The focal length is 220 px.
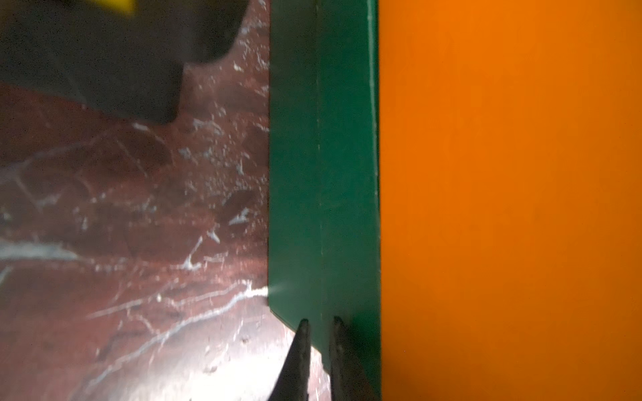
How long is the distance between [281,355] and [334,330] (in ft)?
0.398

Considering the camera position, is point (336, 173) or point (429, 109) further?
point (336, 173)

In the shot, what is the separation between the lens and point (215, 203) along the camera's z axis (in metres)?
0.162

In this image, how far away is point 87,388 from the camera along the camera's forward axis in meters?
0.119

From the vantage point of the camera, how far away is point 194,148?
15.8 centimetres

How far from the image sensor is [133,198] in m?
0.137

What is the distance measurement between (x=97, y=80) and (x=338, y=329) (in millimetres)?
141

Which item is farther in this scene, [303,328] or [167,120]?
[167,120]

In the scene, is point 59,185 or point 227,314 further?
point 227,314

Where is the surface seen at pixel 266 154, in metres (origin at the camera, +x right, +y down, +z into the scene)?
(-0.045, -0.035, 0.187)

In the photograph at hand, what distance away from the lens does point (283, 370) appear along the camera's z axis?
6.7 cm

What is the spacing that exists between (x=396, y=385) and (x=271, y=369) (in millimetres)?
132

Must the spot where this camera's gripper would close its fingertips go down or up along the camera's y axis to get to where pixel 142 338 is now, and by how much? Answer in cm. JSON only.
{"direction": "down", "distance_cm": 2.7}

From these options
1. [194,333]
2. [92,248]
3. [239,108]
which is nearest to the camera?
[92,248]

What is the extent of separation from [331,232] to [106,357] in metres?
0.142

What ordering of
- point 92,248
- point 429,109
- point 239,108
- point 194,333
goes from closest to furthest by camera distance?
point 429,109 < point 92,248 < point 194,333 < point 239,108

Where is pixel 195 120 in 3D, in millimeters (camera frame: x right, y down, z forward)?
(-89, -53, 160)

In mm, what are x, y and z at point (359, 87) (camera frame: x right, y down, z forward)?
(16, -42, 89)

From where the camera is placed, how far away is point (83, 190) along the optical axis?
12.6 cm

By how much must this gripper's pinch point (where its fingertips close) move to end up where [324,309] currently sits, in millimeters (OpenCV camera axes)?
(2, 0, 15)

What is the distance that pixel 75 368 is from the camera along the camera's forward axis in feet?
0.385

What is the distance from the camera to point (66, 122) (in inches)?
4.90

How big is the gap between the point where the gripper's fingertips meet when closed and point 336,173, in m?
0.062

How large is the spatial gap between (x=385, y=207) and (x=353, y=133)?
32 mm

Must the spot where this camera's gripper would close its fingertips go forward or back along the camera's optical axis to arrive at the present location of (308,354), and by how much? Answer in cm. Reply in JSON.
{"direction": "back", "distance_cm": 2.0}

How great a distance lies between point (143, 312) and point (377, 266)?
0.472 ft

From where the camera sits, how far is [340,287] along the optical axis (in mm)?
100
